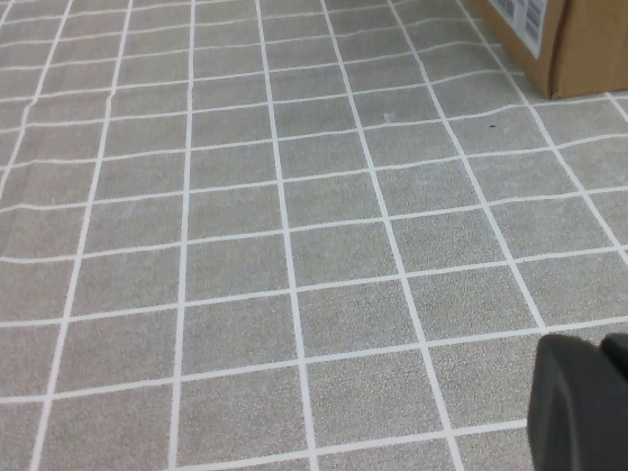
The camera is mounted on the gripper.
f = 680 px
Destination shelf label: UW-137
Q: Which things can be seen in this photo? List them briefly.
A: Part of a cardboard box, a grid-patterned surface, a dark gripper part
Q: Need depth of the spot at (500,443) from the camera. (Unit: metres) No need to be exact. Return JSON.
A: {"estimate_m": 0.24}
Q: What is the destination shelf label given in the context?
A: UW-137
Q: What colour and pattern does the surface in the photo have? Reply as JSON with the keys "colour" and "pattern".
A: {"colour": "grey", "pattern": "grid"}
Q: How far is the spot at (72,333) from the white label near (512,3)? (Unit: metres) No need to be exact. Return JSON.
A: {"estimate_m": 0.31}
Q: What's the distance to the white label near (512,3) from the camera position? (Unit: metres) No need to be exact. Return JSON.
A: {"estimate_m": 0.41}
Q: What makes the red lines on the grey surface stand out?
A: The lines on the grey surface are white, not red.
